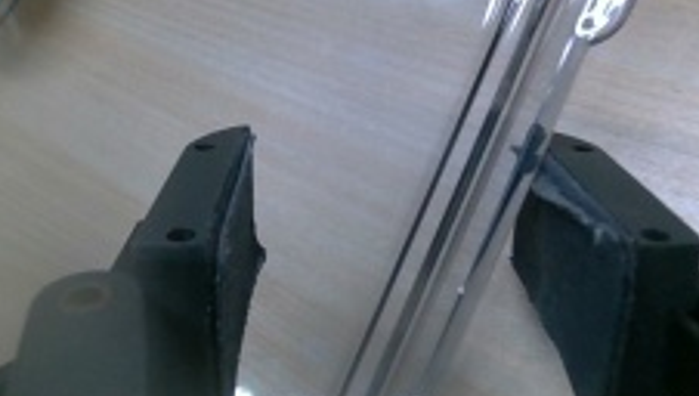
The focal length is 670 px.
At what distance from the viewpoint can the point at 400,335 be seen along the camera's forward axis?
118 mm

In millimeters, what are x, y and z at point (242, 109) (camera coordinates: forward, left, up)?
(144, 23, 19)

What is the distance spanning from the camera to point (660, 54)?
0.373 ft

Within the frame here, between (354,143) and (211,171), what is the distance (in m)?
0.048

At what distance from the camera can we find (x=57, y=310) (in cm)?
6.6

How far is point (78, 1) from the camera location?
175 mm

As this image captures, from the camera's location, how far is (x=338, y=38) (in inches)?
5.48

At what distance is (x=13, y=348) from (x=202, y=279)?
0.096 meters

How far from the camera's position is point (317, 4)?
0.144 m

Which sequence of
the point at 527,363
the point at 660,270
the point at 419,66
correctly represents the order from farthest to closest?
the point at 419,66 → the point at 527,363 → the point at 660,270

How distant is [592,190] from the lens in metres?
0.080

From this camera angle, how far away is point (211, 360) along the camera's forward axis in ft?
0.248

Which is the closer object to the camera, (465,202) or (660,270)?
(660,270)

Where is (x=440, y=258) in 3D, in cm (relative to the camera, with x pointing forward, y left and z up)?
(11.9, -1.6, -1.0)

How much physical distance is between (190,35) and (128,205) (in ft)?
0.140

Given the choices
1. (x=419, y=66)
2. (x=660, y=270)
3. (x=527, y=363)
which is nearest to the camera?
(x=660, y=270)

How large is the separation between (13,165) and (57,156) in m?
0.015

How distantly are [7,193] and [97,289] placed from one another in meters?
0.112

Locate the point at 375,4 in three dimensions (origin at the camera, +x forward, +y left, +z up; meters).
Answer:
(0.138, -0.005, 0.040)

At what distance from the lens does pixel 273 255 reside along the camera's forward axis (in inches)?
5.18

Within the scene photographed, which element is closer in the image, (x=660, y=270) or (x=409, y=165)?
(x=660, y=270)

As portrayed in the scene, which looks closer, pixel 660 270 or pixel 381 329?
pixel 660 270

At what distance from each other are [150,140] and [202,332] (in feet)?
0.288
